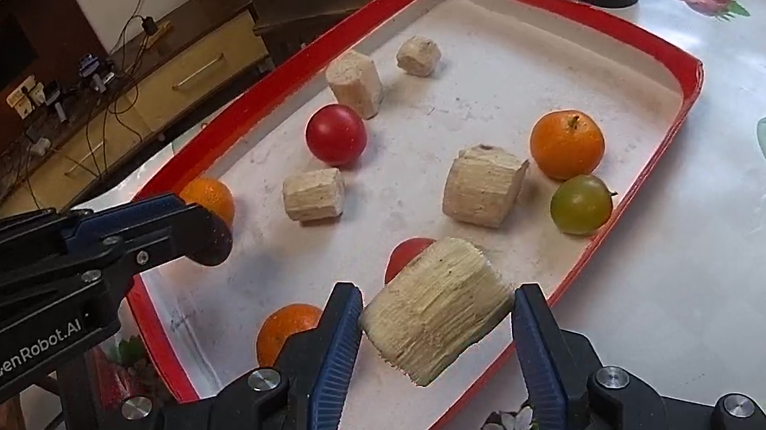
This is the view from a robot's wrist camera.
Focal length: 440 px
<question>I need the width of the small tan cube @ (352, 76). [mm] Number only.</question>
<answer>28</answer>
<question>Between the red-rimmed white tray @ (524, 50) and the small tan cube @ (352, 76), how far is it? [mm] Number only.</question>
<answer>113</answer>
<question>Along whichever side is longest, how long is the small tan cube @ (352, 76)? [mm] Number only.</question>
<answer>41</answer>
